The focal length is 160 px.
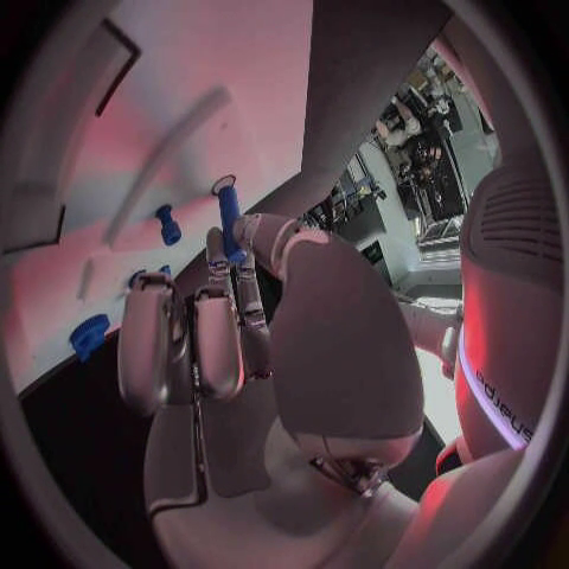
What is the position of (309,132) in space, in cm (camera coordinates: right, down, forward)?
(3.0, -12.4, 13.4)

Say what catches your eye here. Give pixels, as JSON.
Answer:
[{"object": "blue peg", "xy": [228, 221]}]

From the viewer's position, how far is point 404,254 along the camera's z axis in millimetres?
2366

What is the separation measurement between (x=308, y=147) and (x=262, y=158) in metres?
0.073

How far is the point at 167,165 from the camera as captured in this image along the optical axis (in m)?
0.064

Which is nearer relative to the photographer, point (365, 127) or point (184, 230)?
point (184, 230)

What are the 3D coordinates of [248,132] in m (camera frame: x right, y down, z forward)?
(-0.022, -0.082, 0.088)

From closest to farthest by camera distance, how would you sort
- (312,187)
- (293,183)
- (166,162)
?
(166,162)
(293,183)
(312,187)

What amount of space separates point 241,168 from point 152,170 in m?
0.075

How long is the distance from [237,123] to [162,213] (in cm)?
6.8

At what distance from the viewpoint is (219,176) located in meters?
0.107

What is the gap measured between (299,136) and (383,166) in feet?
9.972

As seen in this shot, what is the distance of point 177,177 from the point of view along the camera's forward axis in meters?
0.076

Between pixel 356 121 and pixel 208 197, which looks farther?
pixel 356 121

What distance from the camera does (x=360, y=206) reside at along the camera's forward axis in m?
1.243

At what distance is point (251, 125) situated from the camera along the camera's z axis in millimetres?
84

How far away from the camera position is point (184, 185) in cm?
8.7

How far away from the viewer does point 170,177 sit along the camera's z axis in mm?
72
